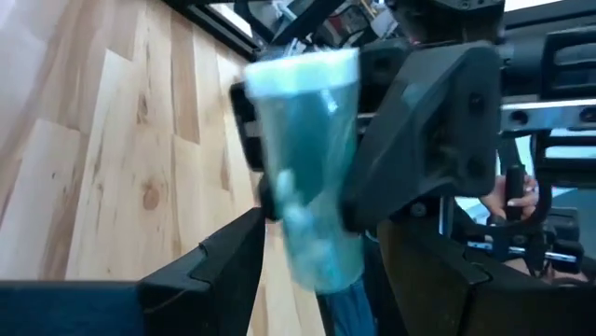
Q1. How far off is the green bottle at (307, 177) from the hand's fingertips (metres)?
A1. It measures 0.029 metres.

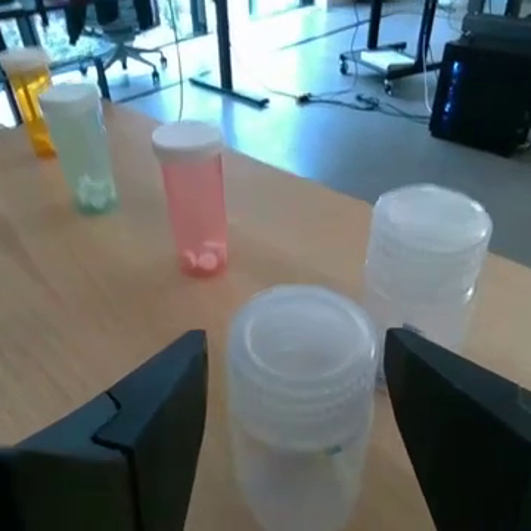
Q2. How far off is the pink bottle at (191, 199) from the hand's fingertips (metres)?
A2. It measures 0.096 metres.

